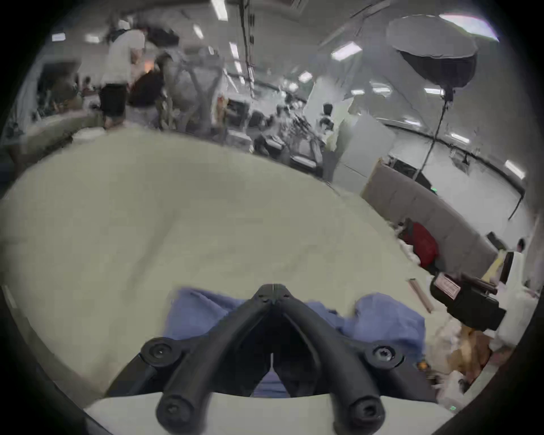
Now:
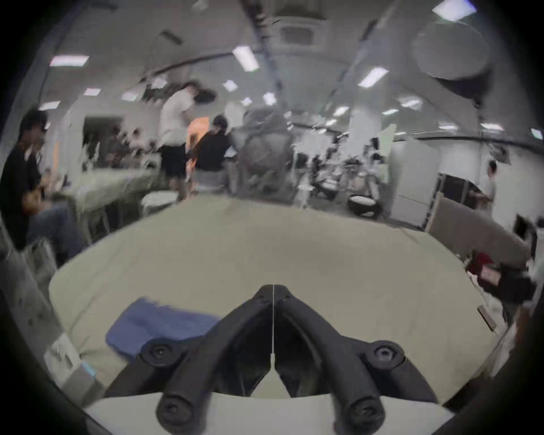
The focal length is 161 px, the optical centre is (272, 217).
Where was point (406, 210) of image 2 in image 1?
[348, 180]
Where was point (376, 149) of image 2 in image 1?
[328, 114]
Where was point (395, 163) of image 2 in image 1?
[345, 134]
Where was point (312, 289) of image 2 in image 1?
[168, 196]
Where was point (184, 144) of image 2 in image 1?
[126, 83]
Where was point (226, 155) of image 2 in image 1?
[161, 93]
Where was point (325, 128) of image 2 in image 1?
[287, 92]
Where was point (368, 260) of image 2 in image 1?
[262, 189]
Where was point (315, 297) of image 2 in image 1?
[166, 203]
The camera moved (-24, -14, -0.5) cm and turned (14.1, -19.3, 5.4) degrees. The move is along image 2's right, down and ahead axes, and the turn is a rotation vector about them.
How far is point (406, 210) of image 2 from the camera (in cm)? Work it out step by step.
In image 1: (348, 180)
Lens distortion: too large to triangulate
Estimated depth: about 255.5 cm
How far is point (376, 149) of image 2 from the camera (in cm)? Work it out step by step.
In image 1: (328, 114)
Lens distortion: too large to triangulate
Estimated depth: about 245.7 cm
